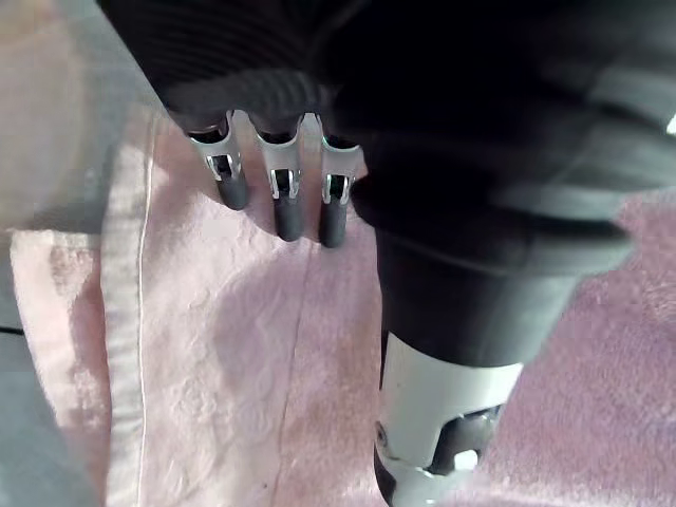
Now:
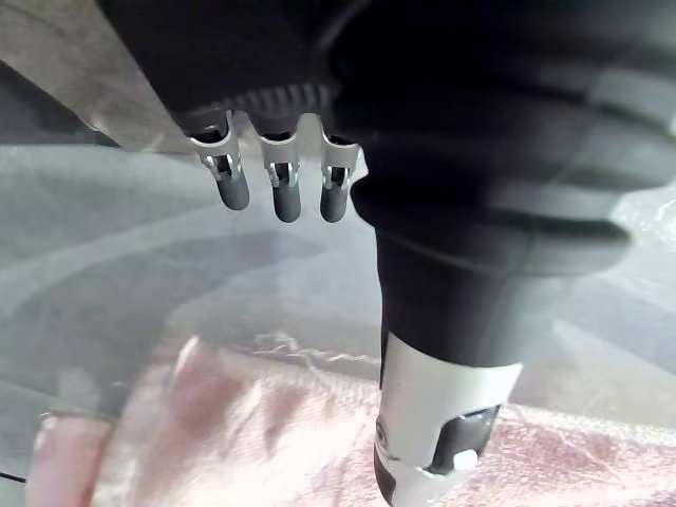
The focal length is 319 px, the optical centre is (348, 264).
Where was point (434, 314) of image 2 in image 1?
on the gripper
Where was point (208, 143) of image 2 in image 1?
on the gripper
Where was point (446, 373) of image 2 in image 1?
on the gripper
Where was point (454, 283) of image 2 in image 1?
on the gripper
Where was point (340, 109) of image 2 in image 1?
on the gripper
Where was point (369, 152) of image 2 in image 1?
on the gripper
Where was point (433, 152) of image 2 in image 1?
on the gripper
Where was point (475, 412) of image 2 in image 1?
on the gripper
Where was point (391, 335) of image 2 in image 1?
on the gripper
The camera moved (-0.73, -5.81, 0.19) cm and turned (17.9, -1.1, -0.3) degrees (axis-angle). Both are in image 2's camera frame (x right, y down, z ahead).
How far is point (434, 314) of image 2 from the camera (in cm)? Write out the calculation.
Same point in image 1: it moves with the camera, so can't triangulate
Depth by eye ≈ 6.2 cm
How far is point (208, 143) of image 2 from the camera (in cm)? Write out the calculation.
Same point in image 1: it moves with the camera, so can't triangulate
Depth by eye ≈ 13.1 cm
